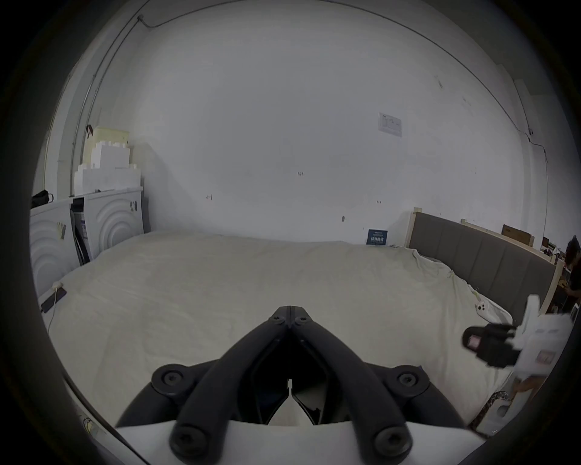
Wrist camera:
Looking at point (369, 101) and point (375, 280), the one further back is point (369, 101).
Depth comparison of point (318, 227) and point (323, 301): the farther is point (318, 227).
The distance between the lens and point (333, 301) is fifty-three centimetres.
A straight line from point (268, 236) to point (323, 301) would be seventy-six centimetres long.
